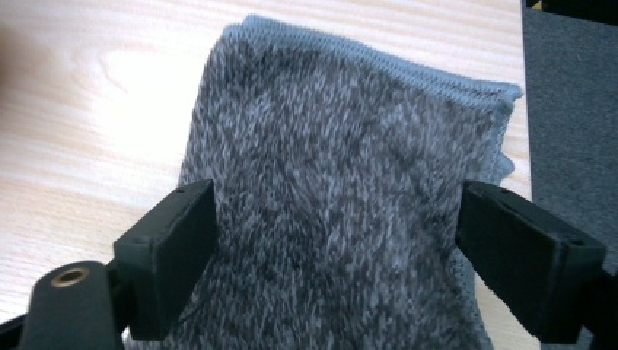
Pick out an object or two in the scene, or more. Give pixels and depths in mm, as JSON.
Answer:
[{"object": "cloth", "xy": [343, 219], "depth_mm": 91}]

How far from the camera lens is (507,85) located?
122 millimetres

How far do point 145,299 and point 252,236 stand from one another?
3.7 cm

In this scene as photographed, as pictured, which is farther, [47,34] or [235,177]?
[47,34]

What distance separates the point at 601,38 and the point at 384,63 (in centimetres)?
138.5

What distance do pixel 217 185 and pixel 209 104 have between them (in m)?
0.031

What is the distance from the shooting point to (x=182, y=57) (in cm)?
16.0

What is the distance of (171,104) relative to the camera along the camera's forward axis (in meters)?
0.150

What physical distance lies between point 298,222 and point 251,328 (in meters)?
0.032

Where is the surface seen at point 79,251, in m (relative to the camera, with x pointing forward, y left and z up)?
(0.124, 0.091, -0.030)

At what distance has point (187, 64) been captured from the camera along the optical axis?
0.159 m

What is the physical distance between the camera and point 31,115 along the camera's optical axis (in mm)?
144

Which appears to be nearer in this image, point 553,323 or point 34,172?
point 553,323

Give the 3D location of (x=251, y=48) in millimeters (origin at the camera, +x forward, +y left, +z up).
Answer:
(104, 19, 41)

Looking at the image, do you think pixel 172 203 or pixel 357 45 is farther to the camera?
pixel 357 45

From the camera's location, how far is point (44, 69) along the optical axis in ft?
0.503

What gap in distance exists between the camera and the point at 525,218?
6.7 cm

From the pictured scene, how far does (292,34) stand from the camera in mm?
109
